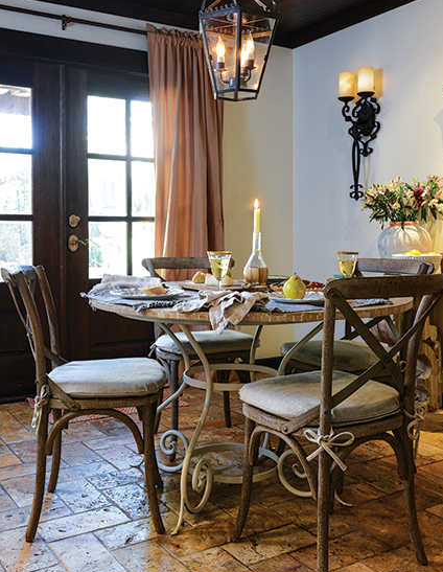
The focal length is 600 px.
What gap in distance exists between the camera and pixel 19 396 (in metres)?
3.74

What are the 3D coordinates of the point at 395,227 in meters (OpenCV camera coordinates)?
(1.01, -0.34, 3.50)

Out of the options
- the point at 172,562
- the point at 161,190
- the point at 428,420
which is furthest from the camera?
the point at 161,190

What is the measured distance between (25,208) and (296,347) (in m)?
2.19

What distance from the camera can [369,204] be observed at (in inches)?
143

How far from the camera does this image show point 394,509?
2248 millimetres

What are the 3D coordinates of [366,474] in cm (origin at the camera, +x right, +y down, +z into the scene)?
(62, 80, 259)

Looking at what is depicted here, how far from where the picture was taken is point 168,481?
2508 mm

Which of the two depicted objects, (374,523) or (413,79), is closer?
(374,523)

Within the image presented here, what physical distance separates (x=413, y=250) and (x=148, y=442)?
80.9 inches

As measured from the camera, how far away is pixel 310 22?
4374mm

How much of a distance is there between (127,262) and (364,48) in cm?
218

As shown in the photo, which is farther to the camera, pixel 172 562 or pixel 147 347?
pixel 147 347

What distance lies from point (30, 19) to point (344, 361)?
2.85 m

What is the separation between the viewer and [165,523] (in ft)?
6.98

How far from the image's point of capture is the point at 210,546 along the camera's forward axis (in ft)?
6.46

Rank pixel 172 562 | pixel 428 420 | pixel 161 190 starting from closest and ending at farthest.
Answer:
pixel 172 562
pixel 428 420
pixel 161 190

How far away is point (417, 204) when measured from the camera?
3.47 meters

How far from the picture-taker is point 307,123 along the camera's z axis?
15.1 ft

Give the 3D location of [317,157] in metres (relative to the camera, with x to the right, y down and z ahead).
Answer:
(0.73, -0.98, 4.53)

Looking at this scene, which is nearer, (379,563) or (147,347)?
(379,563)

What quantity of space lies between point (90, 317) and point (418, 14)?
283cm

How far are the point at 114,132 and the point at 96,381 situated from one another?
2436 millimetres
